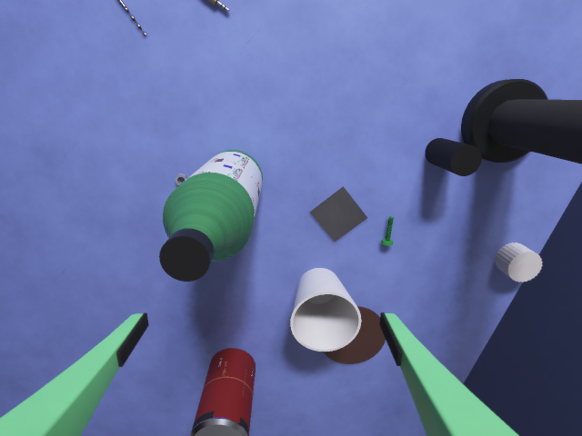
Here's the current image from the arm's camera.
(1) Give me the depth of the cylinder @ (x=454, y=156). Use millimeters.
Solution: 340mm
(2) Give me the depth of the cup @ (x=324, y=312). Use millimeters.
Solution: 449mm
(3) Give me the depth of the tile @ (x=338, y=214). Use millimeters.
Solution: 424mm
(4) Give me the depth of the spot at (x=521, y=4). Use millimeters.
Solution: 355mm
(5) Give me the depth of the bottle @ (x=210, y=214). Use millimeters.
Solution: 231mm
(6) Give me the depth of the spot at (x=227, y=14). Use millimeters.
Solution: 351mm
